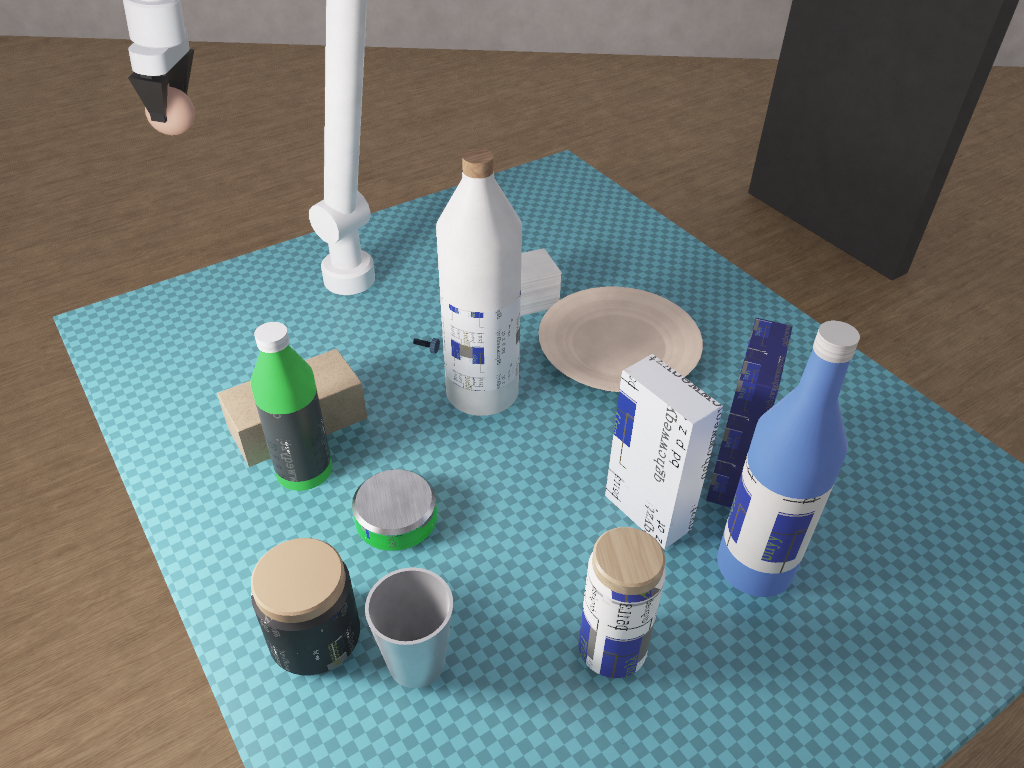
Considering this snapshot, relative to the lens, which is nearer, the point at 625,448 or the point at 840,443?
the point at 840,443

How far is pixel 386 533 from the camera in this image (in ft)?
2.70

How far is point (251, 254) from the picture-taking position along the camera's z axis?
1.22 metres

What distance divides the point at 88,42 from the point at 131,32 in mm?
2762

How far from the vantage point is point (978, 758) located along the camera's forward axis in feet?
4.43

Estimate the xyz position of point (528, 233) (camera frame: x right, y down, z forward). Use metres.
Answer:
(0.025, -0.227, 1.267)

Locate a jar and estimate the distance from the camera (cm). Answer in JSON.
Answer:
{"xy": [305, 606], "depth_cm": 68.6}

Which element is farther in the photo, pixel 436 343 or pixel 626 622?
pixel 436 343

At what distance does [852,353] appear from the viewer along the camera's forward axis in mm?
633

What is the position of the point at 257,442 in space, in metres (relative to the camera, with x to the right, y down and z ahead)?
(-0.276, 0.063, 0.910)

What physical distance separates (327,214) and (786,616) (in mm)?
711

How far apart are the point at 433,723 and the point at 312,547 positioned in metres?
0.18

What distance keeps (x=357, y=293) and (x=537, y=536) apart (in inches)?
18.35

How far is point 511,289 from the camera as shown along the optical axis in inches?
34.65

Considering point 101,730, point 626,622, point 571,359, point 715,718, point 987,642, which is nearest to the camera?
point 626,622

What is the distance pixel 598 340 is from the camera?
3.551 ft

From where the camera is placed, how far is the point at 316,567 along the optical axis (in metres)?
0.71

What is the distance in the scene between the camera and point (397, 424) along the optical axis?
976mm
